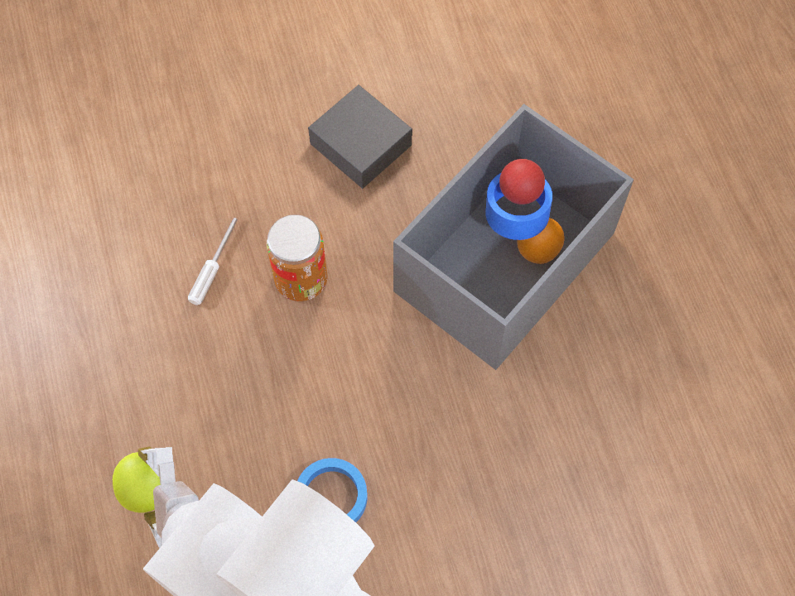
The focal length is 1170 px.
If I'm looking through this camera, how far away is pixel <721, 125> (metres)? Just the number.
1.93
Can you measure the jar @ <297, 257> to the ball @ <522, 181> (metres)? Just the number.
0.34
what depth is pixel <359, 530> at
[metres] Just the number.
1.14
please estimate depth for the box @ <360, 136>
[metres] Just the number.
1.86
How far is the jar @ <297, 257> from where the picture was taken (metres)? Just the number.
1.67
